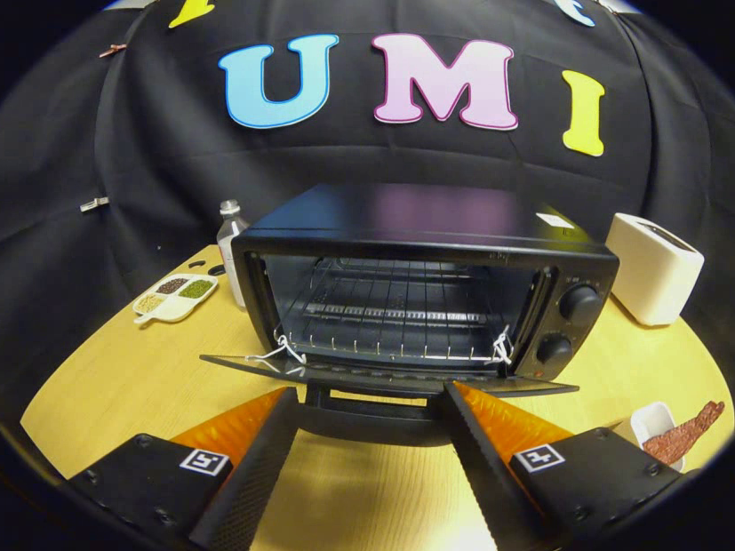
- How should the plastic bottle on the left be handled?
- Grip it gently around the body and keep it upright so it doesn't tip over or spill.
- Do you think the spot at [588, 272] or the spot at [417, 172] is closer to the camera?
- The spot at [588, 272]
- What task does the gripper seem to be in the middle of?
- It seems to be opening or closing the door of the toaster oven.
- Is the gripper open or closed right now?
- The gripper is open, with a wide gap between its two fingers.
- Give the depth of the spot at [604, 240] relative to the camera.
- 707 millimeters
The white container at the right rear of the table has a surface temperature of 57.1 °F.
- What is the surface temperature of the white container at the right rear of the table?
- 57.1 °F
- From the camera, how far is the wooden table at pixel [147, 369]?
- 316 millimeters
